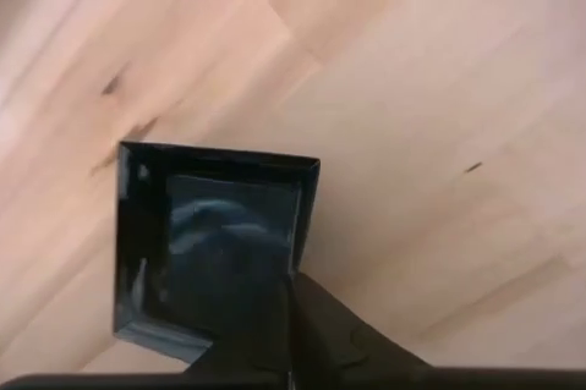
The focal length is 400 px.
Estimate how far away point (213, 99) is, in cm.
12.1
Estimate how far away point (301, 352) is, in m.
0.08
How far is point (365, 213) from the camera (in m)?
0.11
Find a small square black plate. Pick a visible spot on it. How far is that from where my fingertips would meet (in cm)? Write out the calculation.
Where the fingertips would meet: pixel (287, 291), depth ≈ 10.9 cm
Small square black plate: pixel (215, 213), depth ≈ 10.6 cm
Forward = object depth - fingertip depth = 10.6 - 10.9 = -0.3 cm
Right of the fingertips ≈ -1.9 cm
Down from the fingertips ≈ -2.1 cm
Distance = √(forward² + right² + down²) = √((-0.3)² + (-1.9)² + (-2.1)²) = 2.8 cm
